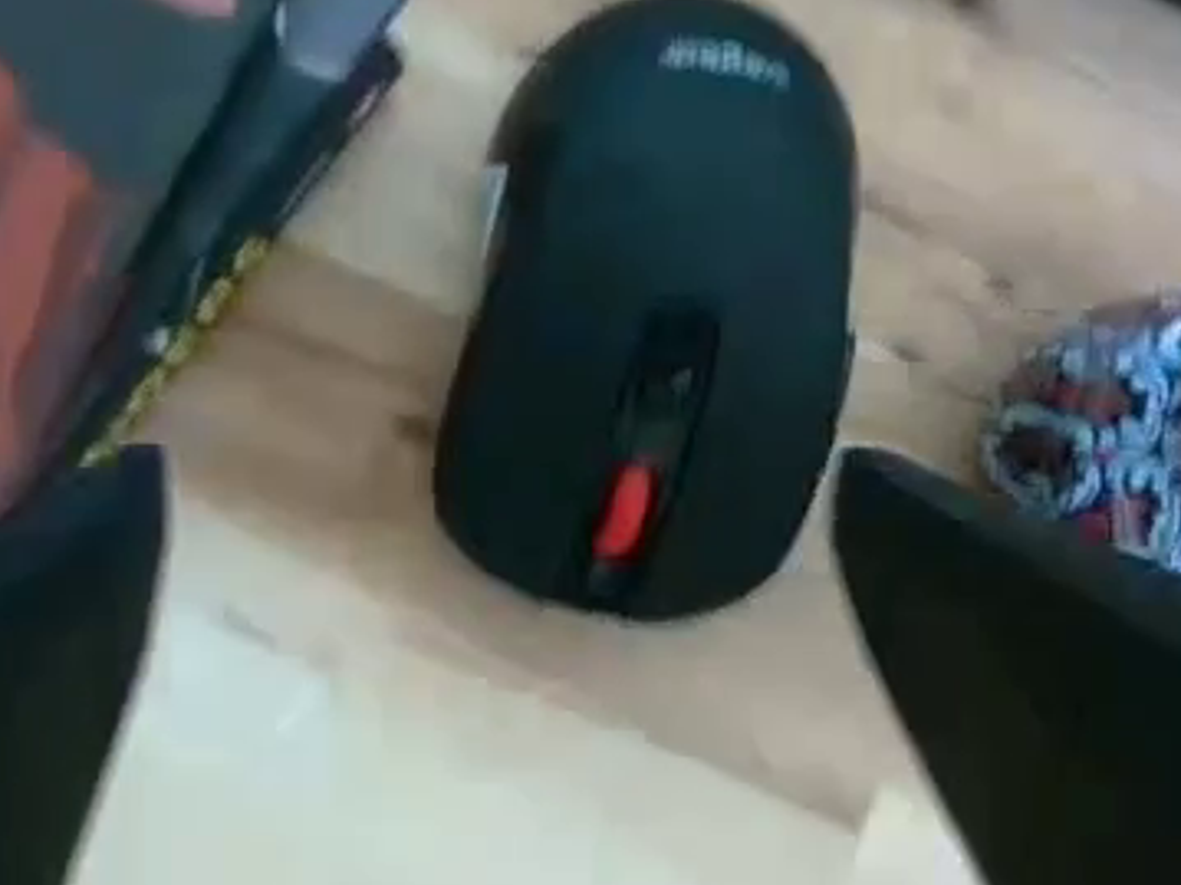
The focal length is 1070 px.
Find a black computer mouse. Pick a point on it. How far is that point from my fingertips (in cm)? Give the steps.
Where the fingertips would meet: pixel (535, 503), depth ≈ 10.9 cm
Black computer mouse: pixel (643, 409), depth ≈ 16.1 cm
Forward = object depth − fingertip depth = 16.1 − 10.9 = 5.2 cm
Right of the fingertips ≈ 2.1 cm
Down from the fingertips ≈ -0.5 cm
Distance = √(forward² + right² + down²) = √(5.2² + 2.1² + (-0.5)²) = 5.6 cm
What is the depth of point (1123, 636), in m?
0.069
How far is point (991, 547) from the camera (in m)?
0.082
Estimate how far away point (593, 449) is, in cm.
16.4
